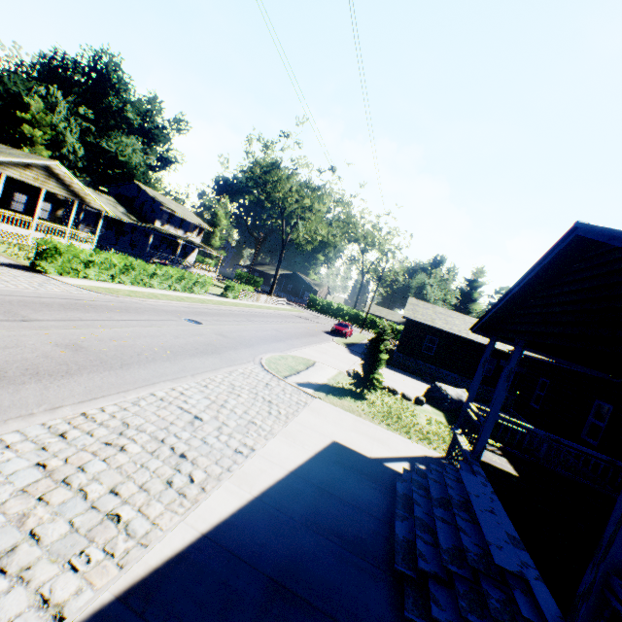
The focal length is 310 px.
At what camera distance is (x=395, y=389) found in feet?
55.9

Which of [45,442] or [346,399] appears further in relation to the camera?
[346,399]

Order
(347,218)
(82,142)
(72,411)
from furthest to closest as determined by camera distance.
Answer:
1. (347,218)
2. (82,142)
3. (72,411)

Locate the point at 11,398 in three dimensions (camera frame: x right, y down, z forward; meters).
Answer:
(-5.80, 1.70, 6.02)

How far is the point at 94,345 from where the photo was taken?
9.86 m

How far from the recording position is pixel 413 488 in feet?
22.9

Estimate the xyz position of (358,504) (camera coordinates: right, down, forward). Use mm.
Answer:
(990, 4074, 6535)

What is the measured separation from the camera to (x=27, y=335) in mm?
8938

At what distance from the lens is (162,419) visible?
23.0ft

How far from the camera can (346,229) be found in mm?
73938

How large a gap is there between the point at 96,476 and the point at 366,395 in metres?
12.0

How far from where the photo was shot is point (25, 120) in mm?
39594

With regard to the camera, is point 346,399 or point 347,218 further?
point 347,218

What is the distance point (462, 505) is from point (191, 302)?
69.9ft

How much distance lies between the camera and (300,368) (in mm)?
15336

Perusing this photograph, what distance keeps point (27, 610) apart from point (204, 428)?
4.23 meters

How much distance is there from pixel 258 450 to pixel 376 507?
2.86 metres

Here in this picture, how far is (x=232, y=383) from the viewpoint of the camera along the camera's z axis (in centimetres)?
1059

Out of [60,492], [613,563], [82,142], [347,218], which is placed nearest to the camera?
[613,563]

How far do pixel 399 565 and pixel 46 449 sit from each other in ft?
19.7

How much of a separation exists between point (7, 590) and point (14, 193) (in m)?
34.1

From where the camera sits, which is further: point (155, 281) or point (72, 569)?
point (155, 281)

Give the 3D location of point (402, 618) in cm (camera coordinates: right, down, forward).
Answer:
(129, 432, 437)
